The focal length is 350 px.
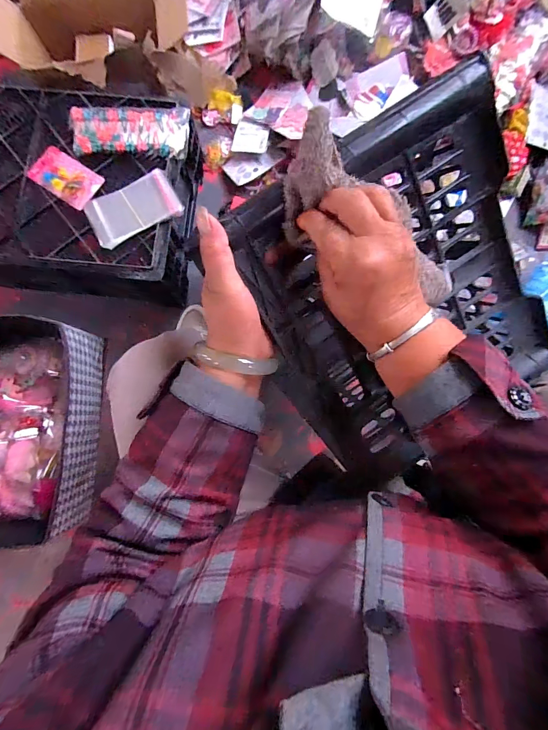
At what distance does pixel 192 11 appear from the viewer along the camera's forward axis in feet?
2.86

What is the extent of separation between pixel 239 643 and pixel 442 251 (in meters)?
0.35

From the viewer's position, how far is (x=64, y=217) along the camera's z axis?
2.252ft

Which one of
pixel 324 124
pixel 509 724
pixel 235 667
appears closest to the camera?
pixel 509 724

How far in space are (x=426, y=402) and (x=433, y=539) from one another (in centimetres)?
9.4

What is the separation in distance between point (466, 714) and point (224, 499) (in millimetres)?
205

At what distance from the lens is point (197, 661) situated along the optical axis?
0.17 metres

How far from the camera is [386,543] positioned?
0.767 ft

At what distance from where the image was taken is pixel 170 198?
26.99 inches

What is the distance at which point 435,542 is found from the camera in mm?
236

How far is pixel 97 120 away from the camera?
686 mm

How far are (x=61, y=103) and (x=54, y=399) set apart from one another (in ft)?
2.06

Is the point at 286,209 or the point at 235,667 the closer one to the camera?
the point at 235,667

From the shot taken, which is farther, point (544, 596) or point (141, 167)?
point (141, 167)

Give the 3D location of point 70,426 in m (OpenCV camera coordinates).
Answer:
(-0.380, 0.116, 0.659)

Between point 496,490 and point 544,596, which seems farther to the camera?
point 496,490

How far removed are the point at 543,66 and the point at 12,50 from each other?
1.17 metres

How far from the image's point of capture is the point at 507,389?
251 millimetres

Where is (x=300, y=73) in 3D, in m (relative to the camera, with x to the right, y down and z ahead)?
(0.065, -0.720, 0.871)

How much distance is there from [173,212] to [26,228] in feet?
0.99

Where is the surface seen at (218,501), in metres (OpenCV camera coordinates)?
(-0.048, 0.119, 0.306)

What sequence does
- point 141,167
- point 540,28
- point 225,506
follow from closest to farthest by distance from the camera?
1. point 225,506
2. point 141,167
3. point 540,28

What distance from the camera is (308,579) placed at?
0.718 feet
